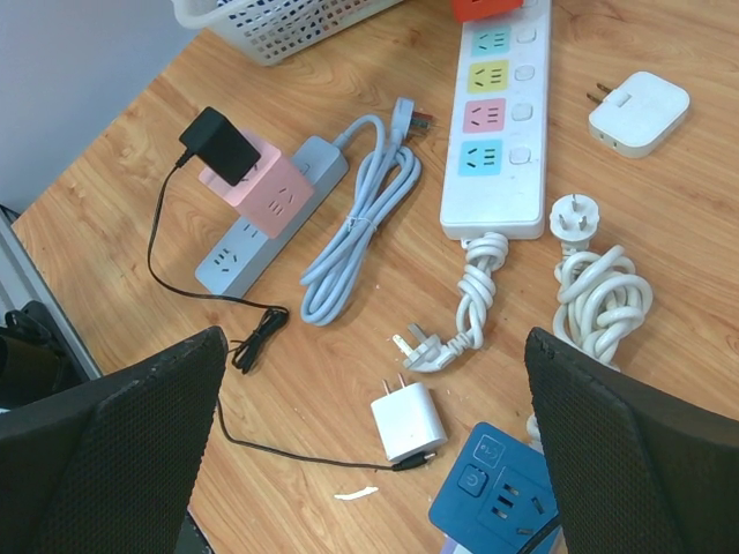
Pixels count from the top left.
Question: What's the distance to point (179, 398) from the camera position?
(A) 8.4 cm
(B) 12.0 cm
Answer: (B)

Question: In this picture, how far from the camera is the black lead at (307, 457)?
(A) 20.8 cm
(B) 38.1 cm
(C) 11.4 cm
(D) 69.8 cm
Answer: (B)

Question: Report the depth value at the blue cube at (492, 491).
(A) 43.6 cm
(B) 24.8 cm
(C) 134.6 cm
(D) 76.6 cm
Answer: (B)

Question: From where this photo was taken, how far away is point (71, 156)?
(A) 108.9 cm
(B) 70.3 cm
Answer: (B)

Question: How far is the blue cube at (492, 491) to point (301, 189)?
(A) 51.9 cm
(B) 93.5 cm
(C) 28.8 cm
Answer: (C)

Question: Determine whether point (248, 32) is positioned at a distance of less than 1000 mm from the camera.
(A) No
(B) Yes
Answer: (B)

